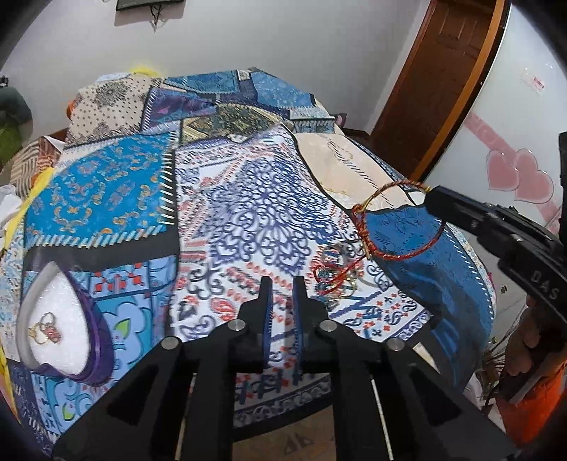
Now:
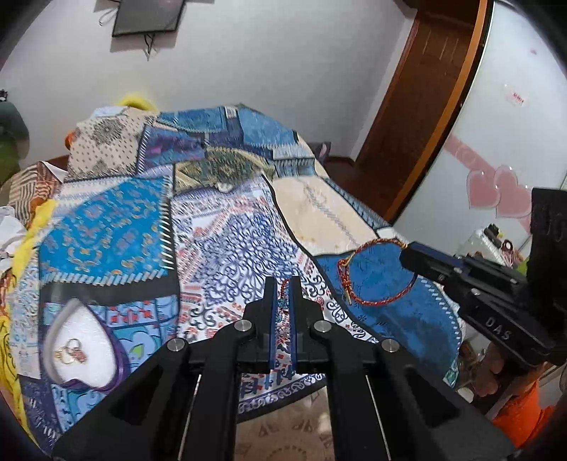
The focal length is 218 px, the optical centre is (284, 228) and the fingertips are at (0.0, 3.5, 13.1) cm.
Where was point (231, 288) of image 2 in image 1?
[246, 242]
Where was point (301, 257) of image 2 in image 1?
[333, 210]
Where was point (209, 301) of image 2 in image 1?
[216, 260]
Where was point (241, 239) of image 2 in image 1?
[260, 184]
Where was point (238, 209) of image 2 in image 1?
[255, 154]
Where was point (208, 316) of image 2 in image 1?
[214, 280]
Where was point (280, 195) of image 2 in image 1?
[303, 145]
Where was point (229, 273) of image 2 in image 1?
[244, 224]
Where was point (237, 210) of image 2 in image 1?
[254, 156]
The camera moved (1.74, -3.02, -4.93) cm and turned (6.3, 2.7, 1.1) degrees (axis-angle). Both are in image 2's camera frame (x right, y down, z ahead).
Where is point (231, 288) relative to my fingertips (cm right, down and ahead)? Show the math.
In image 1: (246, 242)
Lens distortion: too large to triangulate
Estimated depth ≈ 20.0 cm
Right of the camera ≈ -5.1 cm
Down from the camera ≈ 5.7 cm
From the fingertips = (right, down, depth) - fingertips = (-5.1, 5.7, 20.0) - (0.0, 3.5, 13.1) = (-5.1, 2.2, 6.9) cm
Between the fingers? no
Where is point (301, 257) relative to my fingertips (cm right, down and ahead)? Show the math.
In image 1: (333, 210)
Lens distortion: small
Without the rotation = (333, 210) rotated by (-6.3, -2.7, -1.1) degrees = (322, 233)
Disparity in y = 233 - 257 = -24 px
Pixels from centre = 233 - 228 = 5 px
Depth = (focal length * move down - pixels from centre * move ahead) / disparity = (218 * (-3.02) - 5 * (-4.93)) / (-24) = (-658.36 - (-24.65)) / (-24) = -633.71 / (-24) = 26.4 cm
Right of the camera = (x - centre x) * depth / focal length = (301 - 284) * 26.4 / 218 = 2.1 cm
Down from the camera = (y - centre y) * depth / focal length = (257 - 228) * 26.4 / 218 = 3.5 cm
From the fingertips = (right, down, depth) - fingertips = (2.1, 3.5, 26.4) - (0.0, 3.5, 13.1) = (2.1, 0.0, 13.3) cm
Between the fingers? no
